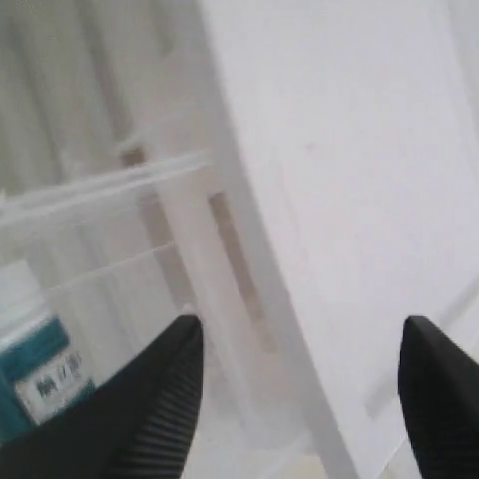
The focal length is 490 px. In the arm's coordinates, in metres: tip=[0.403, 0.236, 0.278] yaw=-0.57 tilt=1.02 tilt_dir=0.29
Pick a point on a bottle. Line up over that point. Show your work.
Bottle: pixel (31, 371)
Going straight down, the gripper lands at: (85, 363)
Error right in the image ≈ -0.022 m
Error up in the image ≈ -0.003 m
Image right, in the arm's axes = (cos(yaw), sin(yaw)) = (cos(-0.57), sin(-0.57)) = (0.842, -0.540)
Image up, in the arm's axes = (-sin(yaw), cos(yaw)) = (0.540, 0.842)
Move = error right × image right + error up × image up = -0.022 × (0.842, -0.540) + (-0.003) × (0.540, 0.842) = (-0.020, 0.009) m
New position = tip + move = (0.403, 0.236) + (-0.020, 0.009) = (0.383, 0.245) m
Length of the move = √((-0.020)² + 0.009²) = 0.022 m
Lined up before moving (within 0.02 m)? 0.022 ≥ 0.02, so no
